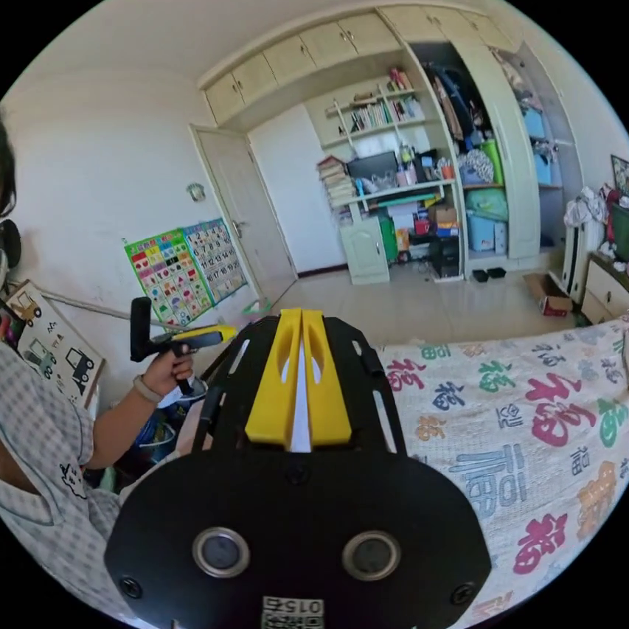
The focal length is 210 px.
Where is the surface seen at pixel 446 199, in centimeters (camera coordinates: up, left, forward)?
(103.4, -122.5, 151.0)

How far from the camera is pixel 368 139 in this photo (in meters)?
1.67

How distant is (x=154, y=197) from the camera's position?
3.473 feet

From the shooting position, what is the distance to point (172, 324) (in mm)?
1219

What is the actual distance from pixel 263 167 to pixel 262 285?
1.54 m

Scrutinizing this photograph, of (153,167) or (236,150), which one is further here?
(236,150)

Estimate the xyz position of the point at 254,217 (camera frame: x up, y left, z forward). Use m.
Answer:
(1.082, 0.664, 2.101)

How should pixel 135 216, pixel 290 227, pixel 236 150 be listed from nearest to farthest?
pixel 135 216 → pixel 236 150 → pixel 290 227

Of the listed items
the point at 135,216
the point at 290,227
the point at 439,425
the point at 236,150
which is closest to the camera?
the point at 439,425

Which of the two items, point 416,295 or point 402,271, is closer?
point 416,295

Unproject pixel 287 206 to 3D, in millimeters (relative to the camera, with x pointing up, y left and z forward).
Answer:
(1371, 329, 2393)

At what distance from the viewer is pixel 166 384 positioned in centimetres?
31.8

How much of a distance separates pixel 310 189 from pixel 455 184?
1574 millimetres

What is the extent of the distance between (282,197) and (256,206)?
0.39m

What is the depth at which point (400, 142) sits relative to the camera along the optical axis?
5.207 ft

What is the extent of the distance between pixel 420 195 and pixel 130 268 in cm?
229.4

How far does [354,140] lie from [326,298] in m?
1.74

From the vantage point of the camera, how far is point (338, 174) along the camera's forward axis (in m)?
1.59

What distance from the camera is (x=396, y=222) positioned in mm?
1886

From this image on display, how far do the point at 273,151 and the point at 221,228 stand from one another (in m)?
1.30

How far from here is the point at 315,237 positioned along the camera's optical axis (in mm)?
2531

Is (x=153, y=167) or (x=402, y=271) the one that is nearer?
(x=153, y=167)

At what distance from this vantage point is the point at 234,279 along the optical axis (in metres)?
1.79
